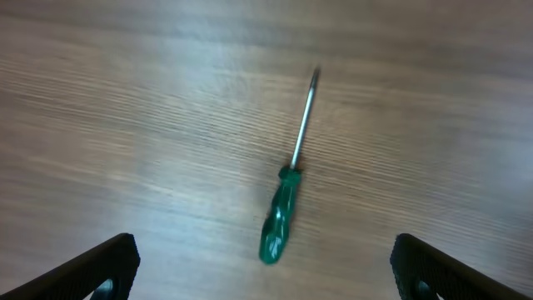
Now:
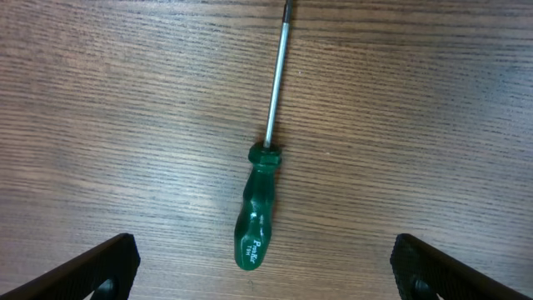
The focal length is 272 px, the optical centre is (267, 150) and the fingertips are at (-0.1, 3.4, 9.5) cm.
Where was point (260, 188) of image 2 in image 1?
[284, 197]
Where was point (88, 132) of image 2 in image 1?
[166, 149]
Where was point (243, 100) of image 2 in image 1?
[278, 135]
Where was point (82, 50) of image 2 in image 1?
[175, 94]
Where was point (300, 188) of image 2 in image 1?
[312, 203]
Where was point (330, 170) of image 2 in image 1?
[335, 191]
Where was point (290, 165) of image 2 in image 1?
[305, 185]
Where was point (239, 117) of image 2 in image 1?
[274, 147]
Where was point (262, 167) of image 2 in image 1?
[288, 182]
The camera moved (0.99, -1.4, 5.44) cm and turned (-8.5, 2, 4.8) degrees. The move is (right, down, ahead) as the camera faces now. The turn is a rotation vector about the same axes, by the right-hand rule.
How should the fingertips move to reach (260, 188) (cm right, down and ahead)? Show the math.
In image 1: (284, 197)
Lens distortion: small
With the camera's turn undone = (284, 197) rotated by (8.5, -2, -4.8) degrees = (276, 155)
Parallax in y = 155 - 188 = -33 px
Pixels from centre = 155 - 150 = 5 px
Depth = (focal length * move down - pixels from centre * move ahead) / parallax = (272 * (-1.4) - 5 * 5.44) / (-33) = (-380.8 - 27.2) / (-33) = -408 / (-33) = 12.4 cm
Right of the camera = (x - centre x) * depth / focal length = (260 - 267) * 12.4 / 272 = -0.3 cm
Down from the camera = (y - centre y) * depth / focal length = (188 - 150) * 12.4 / 272 = 1.7 cm
Offset = (right, down, depth) - fingertips = (-0.3, 1.7, 12.4) - (-0.1, 3.4, 9.5) = (-0.2, -1.7, 2.9) cm
Between the fingers? no
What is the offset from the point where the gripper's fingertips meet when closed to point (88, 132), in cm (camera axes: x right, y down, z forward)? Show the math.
In image 1: (166, 149)
Lens distortion: small
With the camera's turn undone = (166, 149) rotated by (8.5, -2, -4.8) degrees = (153, 117)
Parallax in x = 153 - 88 = 65 px
Pixels from centre = 153 - 267 = -114 px
Depth = (focal length * move right - pixels from centre * move ahead) / parallax = (272 * 0.99 - (-114) * 5.44) / 65 = (269.28 - (-620.16)) / 65 = 889.44 / 65 = 13.7 cm
Right of the camera = (x - centre x) * depth / focal length = (88 - 267) * 13.7 / 272 = -9.0 cm
Down from the camera = (y - centre y) * depth / focal length = (132 - 150) * 13.7 / 272 = -0.9 cm
Offset = (right, down, depth) - fingertips = (-9.0, -0.9, 13.7) - (-0.1, 3.4, 9.5) = (-8.9, -4.3, 4.2) cm
Between the fingers? no
